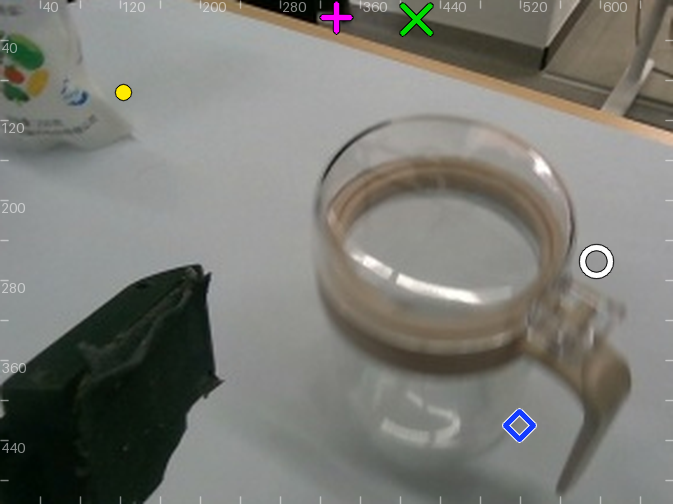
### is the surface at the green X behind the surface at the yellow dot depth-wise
Yep

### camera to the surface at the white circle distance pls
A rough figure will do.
10 inches

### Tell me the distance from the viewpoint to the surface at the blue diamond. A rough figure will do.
8 inches

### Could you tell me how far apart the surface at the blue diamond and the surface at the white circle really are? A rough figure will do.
4 inches

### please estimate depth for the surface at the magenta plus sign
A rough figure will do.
66 inches

